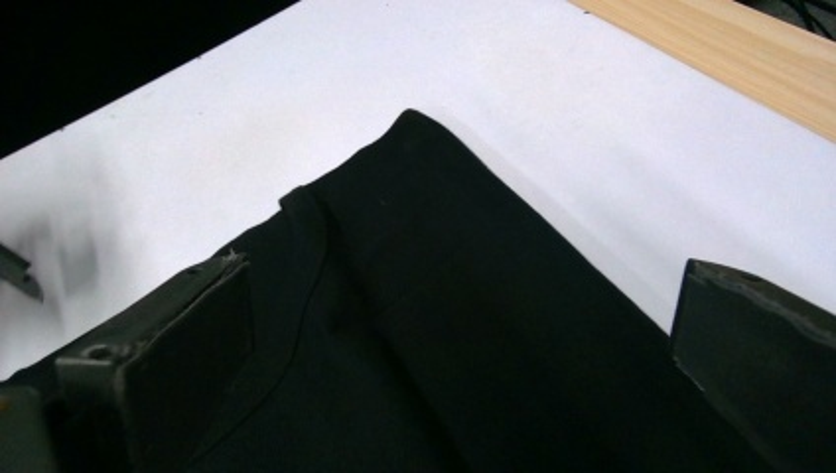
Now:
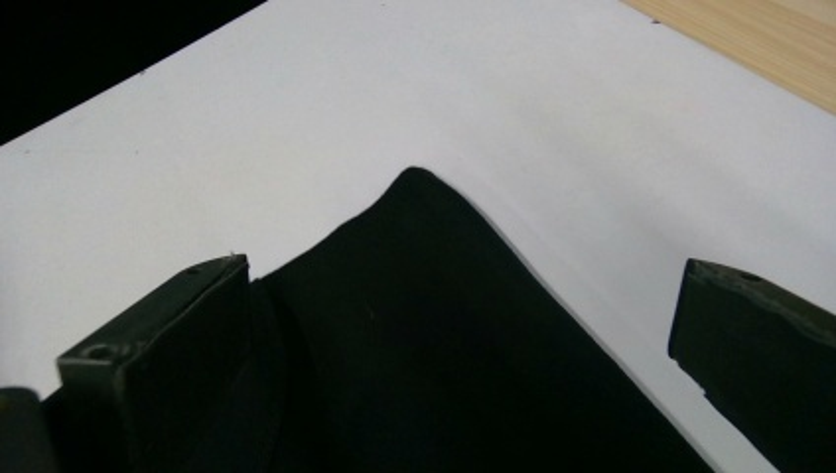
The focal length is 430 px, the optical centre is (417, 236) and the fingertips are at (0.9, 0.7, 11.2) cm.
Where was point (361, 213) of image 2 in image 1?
[372, 143]
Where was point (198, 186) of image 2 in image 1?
[250, 133]
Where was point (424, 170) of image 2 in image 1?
[419, 111]
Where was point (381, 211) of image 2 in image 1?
[387, 142]
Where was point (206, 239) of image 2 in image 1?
[259, 167]
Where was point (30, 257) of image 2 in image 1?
[125, 186]
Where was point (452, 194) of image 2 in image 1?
[440, 128]
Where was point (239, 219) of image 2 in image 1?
[284, 153]
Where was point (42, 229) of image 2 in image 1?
[132, 167]
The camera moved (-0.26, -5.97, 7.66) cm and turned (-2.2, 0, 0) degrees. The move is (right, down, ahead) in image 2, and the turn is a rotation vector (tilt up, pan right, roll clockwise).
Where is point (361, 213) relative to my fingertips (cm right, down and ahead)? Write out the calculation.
Same point in image 1: (372, 143)
Lens distortion: small
With the camera's turn undone = (372, 143) rotated by (2.2, 0, 0) degrees = (372, 126)
Shift in y = 126 − 213 = -87 px
Pixels from centre = 126 − 236 = -110 px
Depth = (focal length × move down − pixels from centre × move ahead) ÷ shift = (430 × (-5.97) − (-110) × 7.66) ÷ (-87) = (-2567.1 − (-842.6)) ÷ (-87) = -1724.5 ÷ (-87) = 19.8 cm
Right of the camera = (x − centre x) × depth ÷ focal length = (361 − 417) × 19.8 ÷ 430 = -2.6 cm
Down from the camera = (y − centre y) × depth ÷ focal length = (213 − 236) × 19.8 ÷ 430 = -1.1 cm
From the fingertips = (right, down, depth) − fingertips = (-2.6, -1.1, 19.8) − (0.9, 0.7, 11.2) = (-3.5, -1.8, 8.6) cm
If I closed now, would that point be between the fingertips? no
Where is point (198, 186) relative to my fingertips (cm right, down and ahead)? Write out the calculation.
Same point in image 1: (250, 133)
Lens distortion: small
With the camera's turn undone = (250, 133) rotated by (2.2, 0, 0) degrees = (248, 115)
Shift in y = 115 − 186 = -71 px
Pixels from centre = 115 − 236 = -121 px
Depth = (focal length × move down − pixels from centre × move ahead) ÷ shift = (430 × (-5.97) − (-121) × 7.66) ÷ (-71) = (-2567.1 − (-926.86)) ÷ (-71) = -1640.24 ÷ (-71) = 23.1 cm
Right of the camera = (x − centre x) × depth ÷ focal length = (198 − 417) × 23.1 ÷ 430 = -11.8 cm
Down from the camera = (y − centre y) × depth ÷ focal length = (186 − 236) × 23.1 ÷ 430 = -2.7 cm
From the fingertips = (right, down, depth) − fingertips = (-11.8, -2.7, 23.1) − (0.9, 0.7, 11.2) = (-12.7, -3.4, 11.9) cm
If I closed now, would that point be between the fingertips? no
